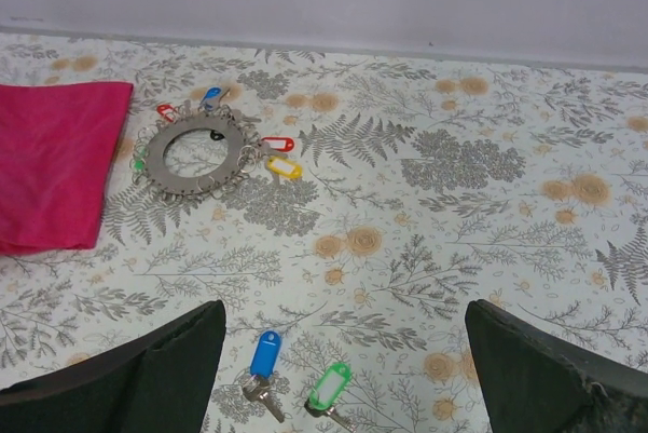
From the hand's current position, the silver key @ (260, 394) is to the left.
Only counting the approach direction, the blue plastic tag @ (264, 360) is forward of the fingertip plane by 4in.
The sideways correction needed to align the end effector with the blue plastic tag @ (264, 360) is 3in left.
Projected onto the approach axis, the distance from the fingertips to the silver key @ (260, 394) comes to 3in.
The green tag @ (331, 383) lies to the gripper's left.
